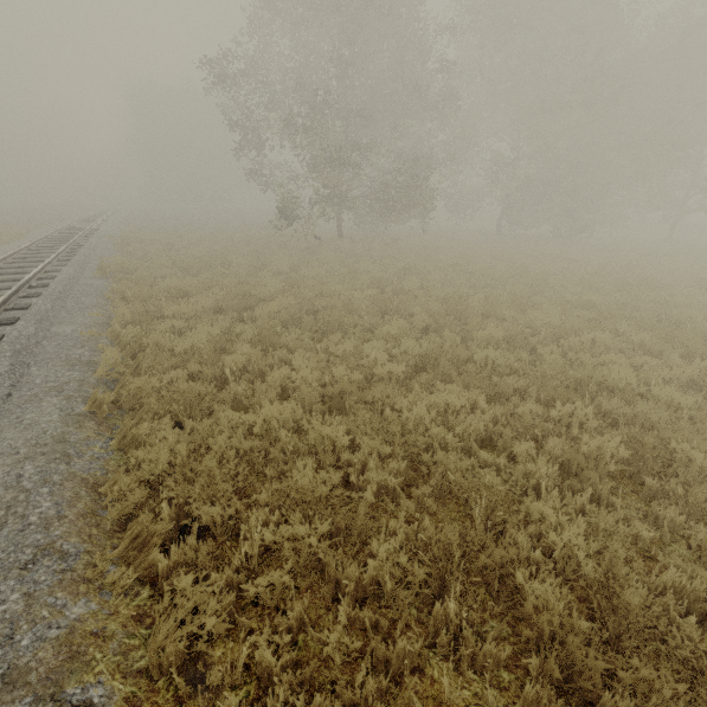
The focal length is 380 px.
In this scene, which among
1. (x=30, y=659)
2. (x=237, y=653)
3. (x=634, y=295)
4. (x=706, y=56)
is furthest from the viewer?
(x=706, y=56)

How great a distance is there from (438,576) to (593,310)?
10.5 m

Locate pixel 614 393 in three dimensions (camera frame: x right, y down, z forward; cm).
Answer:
(470, 72, 679)

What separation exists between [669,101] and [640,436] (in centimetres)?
2944

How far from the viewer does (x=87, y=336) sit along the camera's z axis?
7.78 m

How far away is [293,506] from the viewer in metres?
3.71

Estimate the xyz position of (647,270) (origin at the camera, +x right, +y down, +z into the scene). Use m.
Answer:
(12.92, -3.65, 16.48)

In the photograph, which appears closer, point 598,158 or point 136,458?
point 136,458

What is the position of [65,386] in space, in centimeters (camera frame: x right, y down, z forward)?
(-435, 50, 578)

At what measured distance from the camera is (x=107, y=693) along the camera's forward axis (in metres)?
2.53

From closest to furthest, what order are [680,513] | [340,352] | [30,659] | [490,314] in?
[30,659]
[680,513]
[340,352]
[490,314]

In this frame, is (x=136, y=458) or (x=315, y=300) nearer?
(x=136, y=458)

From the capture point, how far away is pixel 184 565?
3.36 metres

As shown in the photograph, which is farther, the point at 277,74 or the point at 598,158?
the point at 598,158

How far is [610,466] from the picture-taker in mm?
4537

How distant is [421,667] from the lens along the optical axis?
292 centimetres

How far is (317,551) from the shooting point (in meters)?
3.60

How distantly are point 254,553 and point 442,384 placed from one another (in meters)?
3.99

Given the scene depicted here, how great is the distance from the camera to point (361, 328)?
8686 millimetres

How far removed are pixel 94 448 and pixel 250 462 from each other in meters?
1.86

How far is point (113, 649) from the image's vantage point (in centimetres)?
280

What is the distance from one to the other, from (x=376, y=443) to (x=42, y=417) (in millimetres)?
4352
